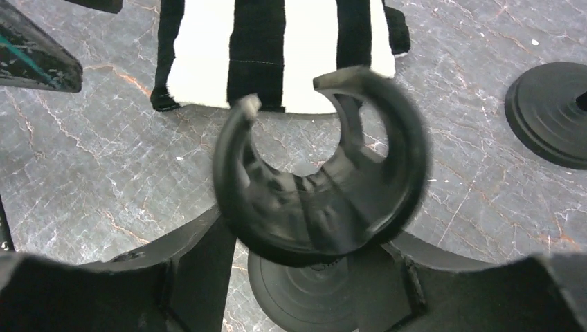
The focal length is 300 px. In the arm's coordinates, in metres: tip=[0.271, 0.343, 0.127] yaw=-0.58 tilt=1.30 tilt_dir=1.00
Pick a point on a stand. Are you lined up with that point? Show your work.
Stand: at (547, 93)
Spot straight below the gripper: (293, 240)
Offset right in the image ≈ 0.242 m
Offset up in the image ≈ 0.132 m
Image right, in the arm's axes = (cos(yaw), sin(yaw)) = (cos(-0.58), sin(-0.58)) = (0.836, -0.548)
Image up, in the arm's axes = (-sin(yaw), cos(yaw)) = (0.548, 0.836)
Move = offset right × image right + offset up × image up = 0.242 × (0.836, -0.548) + 0.132 × (0.548, 0.836) = (0.275, -0.022) m
Target = tip + move = (0.271, 0.343) + (0.275, -0.022) = (0.546, 0.321) m
Length of the move = √(0.275² + (-0.022)²) = 0.276 m
Lined up (within 0.02 m)? 0.276 ≥ 0.02, so no
